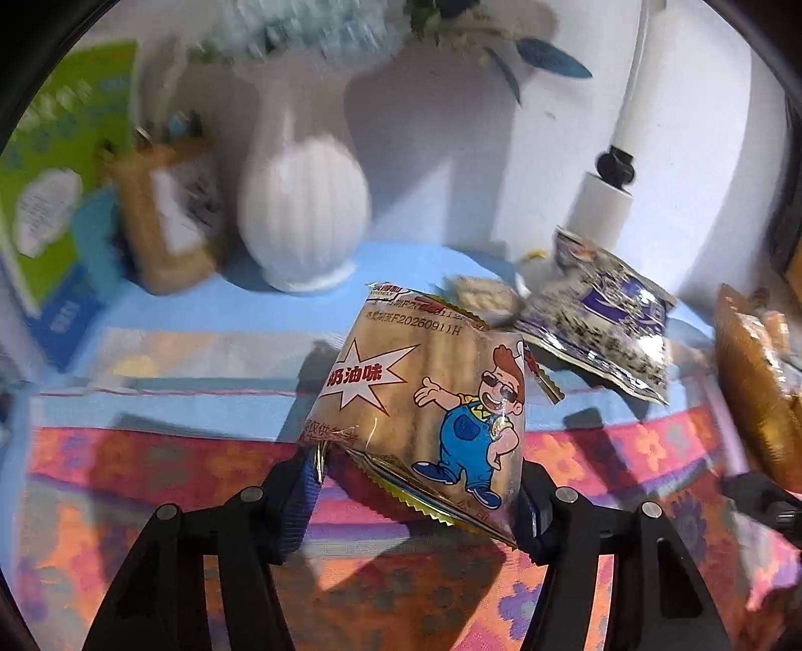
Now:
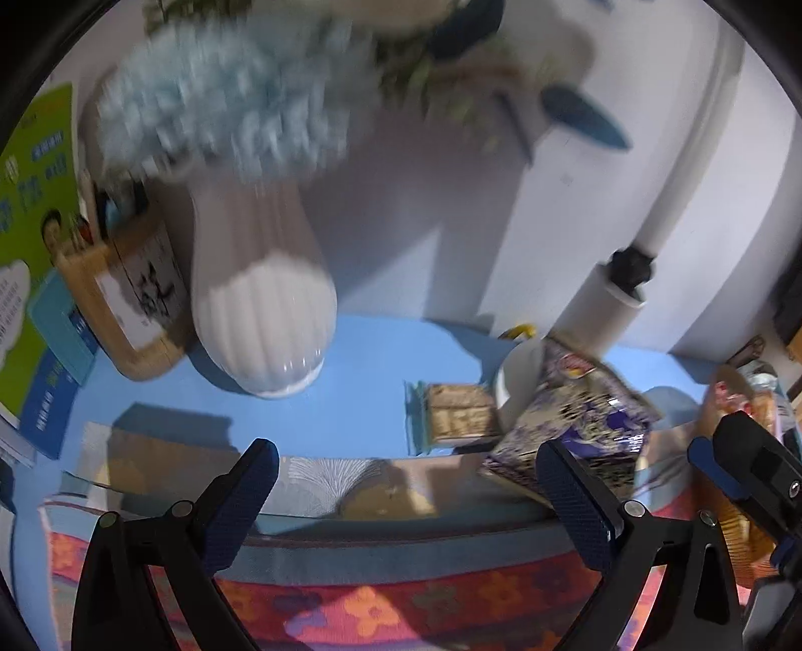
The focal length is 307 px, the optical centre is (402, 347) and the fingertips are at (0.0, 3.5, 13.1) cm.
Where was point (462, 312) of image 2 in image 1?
[477, 239]
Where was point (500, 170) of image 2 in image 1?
[498, 110]
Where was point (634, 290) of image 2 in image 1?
[622, 187]
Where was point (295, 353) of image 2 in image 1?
[334, 240]
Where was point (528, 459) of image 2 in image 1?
[558, 319]
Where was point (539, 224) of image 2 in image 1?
[534, 154]
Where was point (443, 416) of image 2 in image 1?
[471, 297]
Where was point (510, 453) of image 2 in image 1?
[540, 314]
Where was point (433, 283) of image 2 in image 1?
[449, 212]
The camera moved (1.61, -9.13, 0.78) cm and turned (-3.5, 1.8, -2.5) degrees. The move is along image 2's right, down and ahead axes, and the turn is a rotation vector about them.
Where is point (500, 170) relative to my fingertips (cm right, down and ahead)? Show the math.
In image 1: (498, 110)
Lens distortion: too large to triangulate
Depth by eye ~ 17.3 cm
Right of the camera ~ 6.6 cm
Down from the camera ~ -11.9 cm
From the fingertips = (right, down, depth) - fingertips = (6.6, -11.9, 17.3) - (0.0, 3.5, 13.1) = (6.6, -15.4, 4.2) cm
If I closed now, would that point be between the fingertips? no
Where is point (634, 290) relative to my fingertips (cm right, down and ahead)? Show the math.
In image 1: (622, 187)
Lens distortion: too large to triangulate
Depth by eye ~ 16.1 cm
Right of the camera ~ 15.7 cm
Down from the camera ~ -3.9 cm
From the fingertips = (right, down, depth) - fingertips = (15.7, -3.9, 16.1) - (0.0, 3.5, 13.1) = (15.7, -7.4, 3.0) cm
If I closed now, would that point be between the fingertips? no
